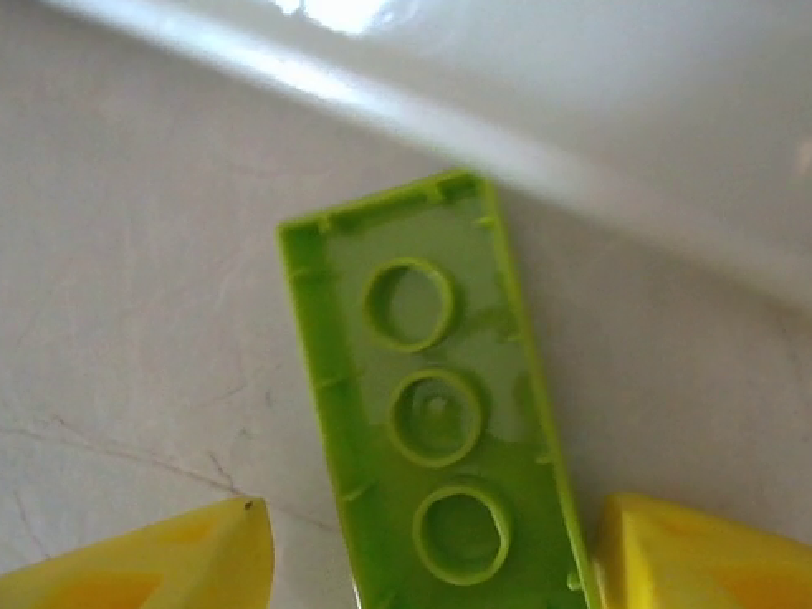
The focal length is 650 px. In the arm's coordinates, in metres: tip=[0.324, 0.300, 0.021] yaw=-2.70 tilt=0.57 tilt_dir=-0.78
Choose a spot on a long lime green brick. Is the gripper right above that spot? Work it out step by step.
Long lime green brick: at (467, 555)
Where the gripper would land: (431, 530)
Offset right in the image ≈ 0.005 m
Offset up in the image ≈ -0.003 m
Image right, in the arm's axes = (cos(yaw), sin(yaw)) = (cos(-2.70), sin(-2.70)) = (-0.904, -0.427)
Image up, in the arm's axes = (-sin(yaw), cos(yaw)) = (0.427, -0.904)
Move = offset right × image right + offset up × image up = 0.005 × (-0.904, -0.427) + (-0.003) × (0.427, -0.904) = (-0.006, 0.001) m
Goal = tip + move = (0.324, 0.300) + (-0.006, 0.001) = (0.318, 0.301) m
Distance to move = √((-0.006)² + 0.001²) = 0.006 m
Lined up (within 0.02 m)? 0.006 < 0.02, so yes
